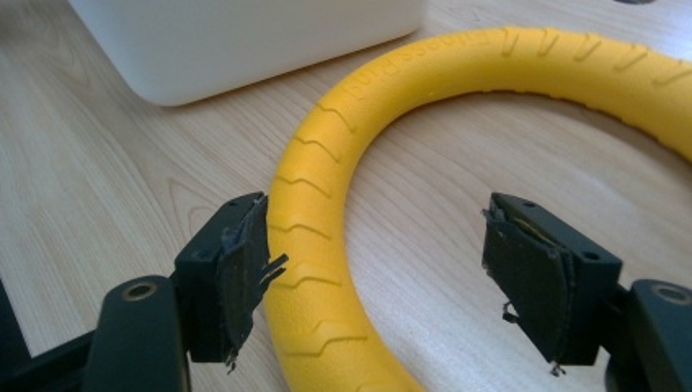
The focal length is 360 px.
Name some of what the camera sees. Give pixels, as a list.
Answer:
- ring (319, 237)

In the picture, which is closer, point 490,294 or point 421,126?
point 490,294

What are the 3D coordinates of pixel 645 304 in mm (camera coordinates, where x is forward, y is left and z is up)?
(60, -51, -19)

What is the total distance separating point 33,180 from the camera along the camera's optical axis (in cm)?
23.2

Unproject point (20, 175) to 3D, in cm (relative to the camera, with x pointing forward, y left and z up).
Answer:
(23.5, 21.7, 1.3)

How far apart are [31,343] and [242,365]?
0.11m

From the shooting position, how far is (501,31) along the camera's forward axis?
229 mm

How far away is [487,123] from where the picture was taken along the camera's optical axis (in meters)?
0.24

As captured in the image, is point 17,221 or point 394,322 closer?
point 394,322

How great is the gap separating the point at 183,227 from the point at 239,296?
14.8 centimetres

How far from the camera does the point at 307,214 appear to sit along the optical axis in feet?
0.53

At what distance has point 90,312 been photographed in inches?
7.10

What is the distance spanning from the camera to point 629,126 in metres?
0.23

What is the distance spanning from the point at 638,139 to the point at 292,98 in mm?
231

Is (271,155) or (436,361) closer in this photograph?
(436,361)

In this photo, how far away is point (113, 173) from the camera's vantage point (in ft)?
0.76

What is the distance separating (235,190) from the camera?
0.22 m

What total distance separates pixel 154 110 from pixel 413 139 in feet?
0.63
